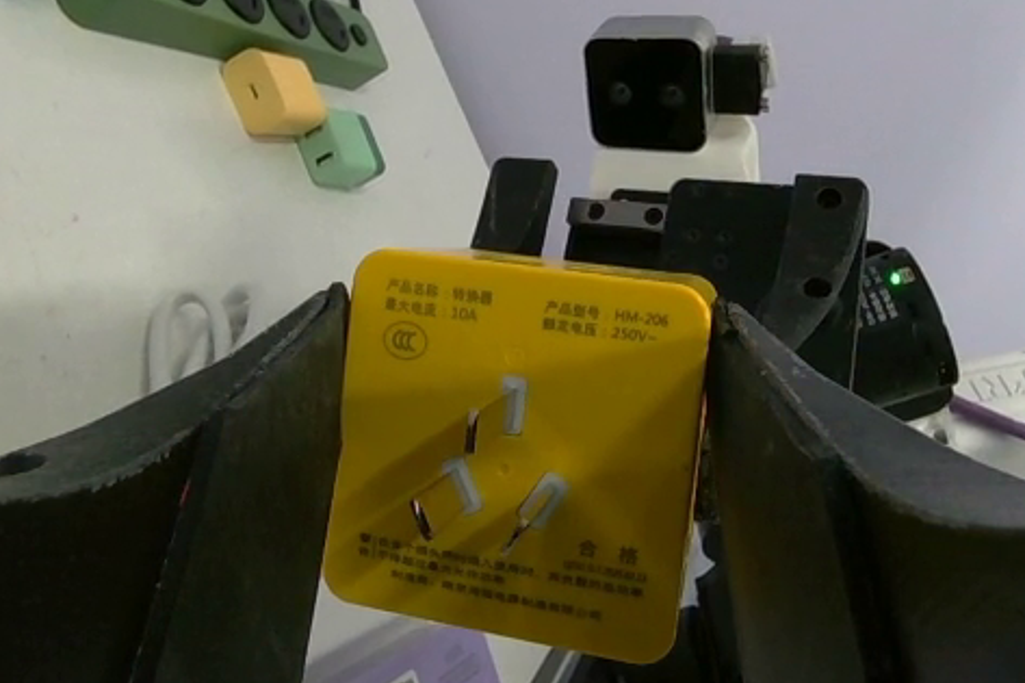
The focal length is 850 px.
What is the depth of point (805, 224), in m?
0.237
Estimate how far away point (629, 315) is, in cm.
13.1
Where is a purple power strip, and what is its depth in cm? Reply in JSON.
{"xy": [453, 662], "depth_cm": 35.6}
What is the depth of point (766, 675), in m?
0.103
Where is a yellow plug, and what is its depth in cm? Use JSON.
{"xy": [521, 402], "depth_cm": 13.3}
